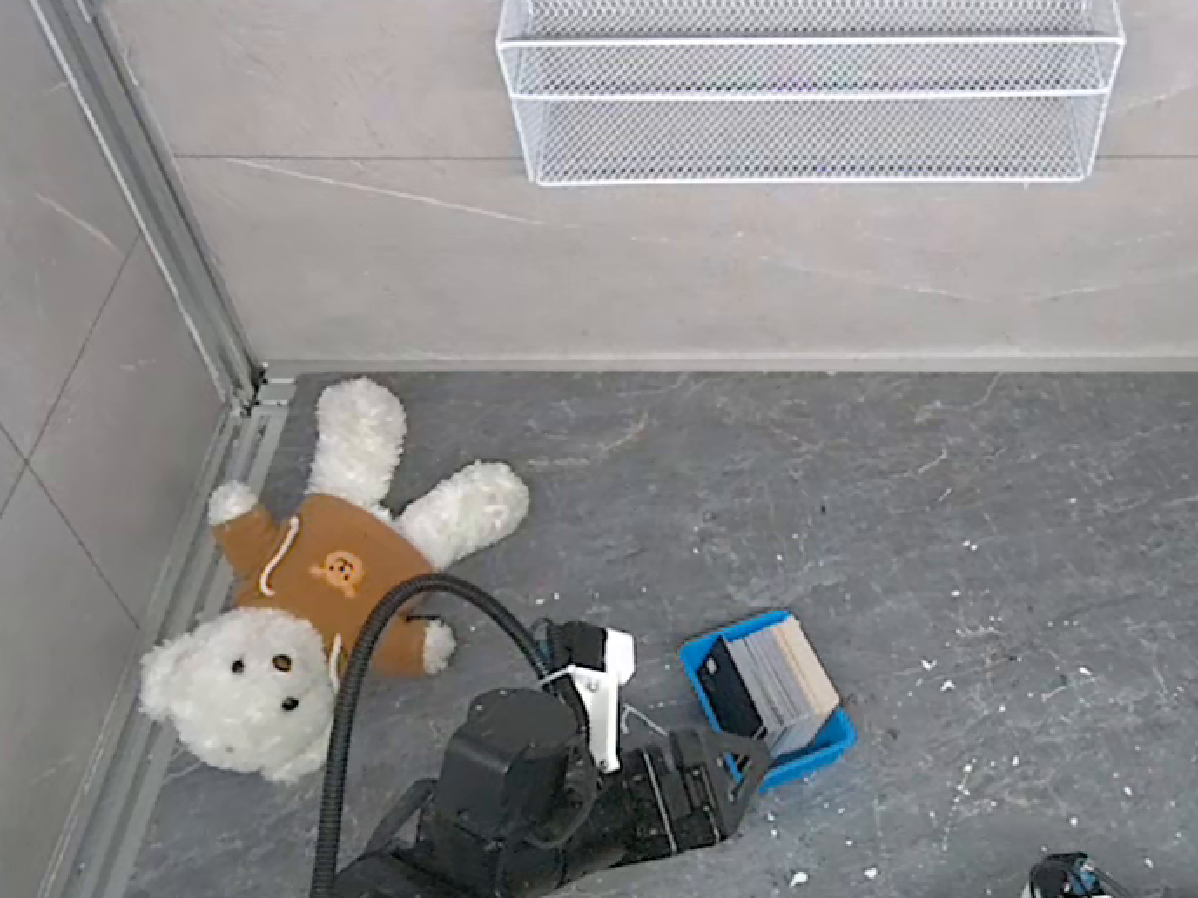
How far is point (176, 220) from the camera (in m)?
1.104
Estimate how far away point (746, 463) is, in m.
1.158
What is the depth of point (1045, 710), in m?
0.999
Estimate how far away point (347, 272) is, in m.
1.176
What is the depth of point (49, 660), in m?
0.947
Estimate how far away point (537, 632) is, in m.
0.758
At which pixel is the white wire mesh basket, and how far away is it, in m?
(744, 80), 1.025 m
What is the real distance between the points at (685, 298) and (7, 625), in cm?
61.1
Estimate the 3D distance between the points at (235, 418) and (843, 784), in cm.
72.6
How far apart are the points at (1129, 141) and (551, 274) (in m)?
0.529
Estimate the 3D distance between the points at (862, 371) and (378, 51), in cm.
51.8
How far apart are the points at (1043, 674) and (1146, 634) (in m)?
0.096
